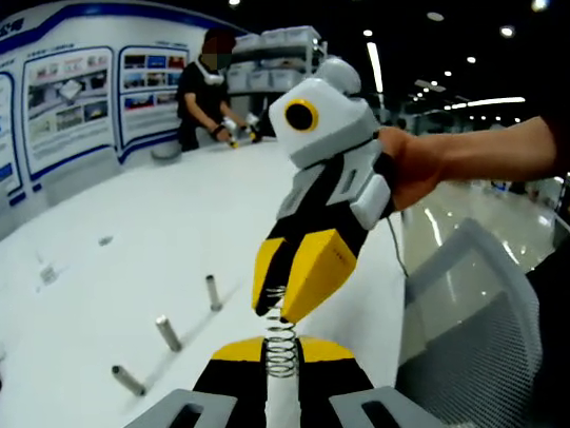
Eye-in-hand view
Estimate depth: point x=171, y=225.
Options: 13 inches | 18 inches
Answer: 18 inches
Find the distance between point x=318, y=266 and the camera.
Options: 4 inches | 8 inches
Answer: 4 inches
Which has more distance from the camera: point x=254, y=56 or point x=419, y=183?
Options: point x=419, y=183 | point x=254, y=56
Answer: point x=254, y=56
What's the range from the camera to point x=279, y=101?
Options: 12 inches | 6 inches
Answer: 6 inches
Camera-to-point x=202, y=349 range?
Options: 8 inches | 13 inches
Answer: 8 inches
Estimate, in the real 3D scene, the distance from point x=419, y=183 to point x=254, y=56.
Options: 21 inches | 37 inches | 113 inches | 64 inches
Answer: 113 inches
